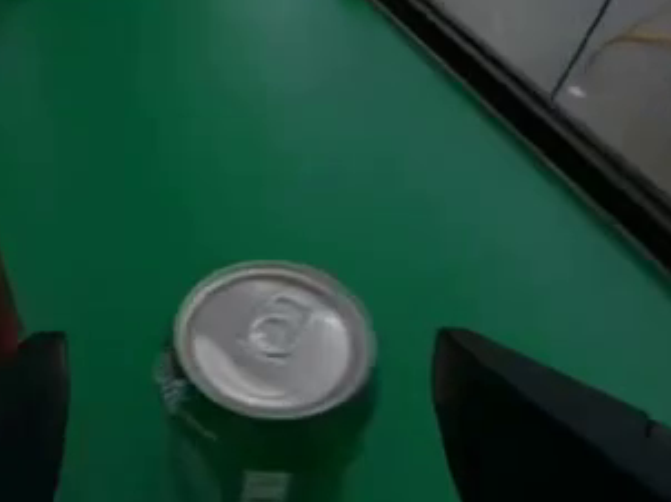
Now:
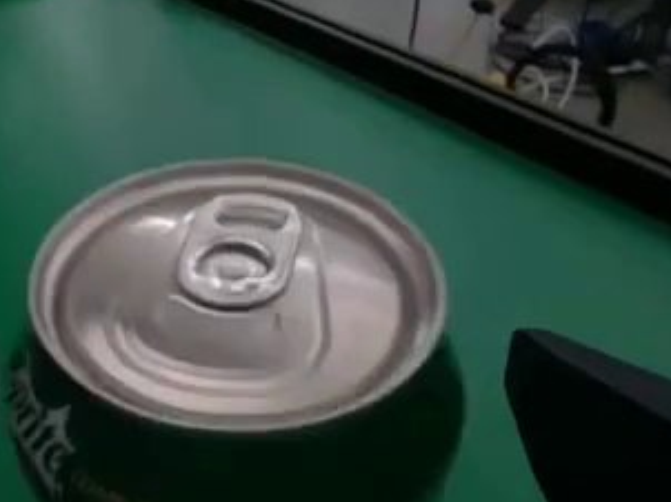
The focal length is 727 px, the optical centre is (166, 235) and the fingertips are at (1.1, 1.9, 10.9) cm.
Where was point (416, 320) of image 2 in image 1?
[354, 369]
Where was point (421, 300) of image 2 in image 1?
[357, 360]
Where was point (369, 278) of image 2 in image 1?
[337, 344]
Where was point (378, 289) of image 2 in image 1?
[340, 351]
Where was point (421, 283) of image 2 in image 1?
[360, 358]
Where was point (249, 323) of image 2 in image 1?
[272, 362]
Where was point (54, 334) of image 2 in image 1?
[182, 344]
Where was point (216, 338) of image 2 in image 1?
[255, 366]
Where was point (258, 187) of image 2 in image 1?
[301, 286]
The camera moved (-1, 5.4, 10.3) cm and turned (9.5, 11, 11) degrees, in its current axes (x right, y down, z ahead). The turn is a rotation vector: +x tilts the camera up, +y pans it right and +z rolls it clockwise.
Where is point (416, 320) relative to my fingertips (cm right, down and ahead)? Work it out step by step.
In image 1: (354, 369)
Lens distortion: small
Corrected for the turn = (354, 369) rotated by (-9.5, -11, -11) degrees = (249, 465)
Disparity in x = 249 − 416 = -167 px
Pixels from centre = 249 − 166 = 83 px
Depth = (focal length × move right − pixels from centre × move ahead) ÷ disparity = (727 × (-1) − 83 × 10.3) ÷ (-167) = (-727 − 854.9) ÷ (-167) = -1581.9 ÷ (-167) = 9.5 cm
Right of the camera = (x − centre x) × depth ÷ focal length = (416 − 166) × 9.5 ÷ 727 = 3.3 cm
Down from the camera = (y − centre y) × depth ÷ focal length = (320 − 235) × 9.5 ÷ 727 = 1.1 cm
From the fingertips = (right, down, depth) − fingertips = (3.3, 1.1, 9.5) − (1.1, 1.9, 10.9) = (2.2, -0.8, -1.4) cm
Between the fingers? maybe
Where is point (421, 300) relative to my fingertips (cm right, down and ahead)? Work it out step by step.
In image 1: (357, 360)
Lens distortion: small
Corrected for the turn = (357, 360) rotated by (-9.5, -11, -11) degrees = (250, 455)
Disparity in x = 250 − 421 = -171 px
Pixels from centre = 250 − 166 = 84 px
Depth = (focal length × move right − pixels from centre × move ahead) ÷ disparity = (727 × (-1) − 84 × 10.3) ÷ (-171) = (-727 − 865.2) ÷ (-171) = -1592.2 ÷ (-171) = 9.3 cm
Right of the camera = (x − centre x) × depth ÷ focal length = (421 − 166) × 9.3 ÷ 727 = 3.3 cm
Down from the camera = (y − centre y) × depth ÷ focal length = (300 − 235) × 9.3 ÷ 727 = 0.8 cm
From the fingertips = (right, down, depth) − fingertips = (3.3, 0.8, 9.3) − (1.1, 1.9, 10.9) = (2.2, -1.1, -1.6) cm
Between the fingers? maybe
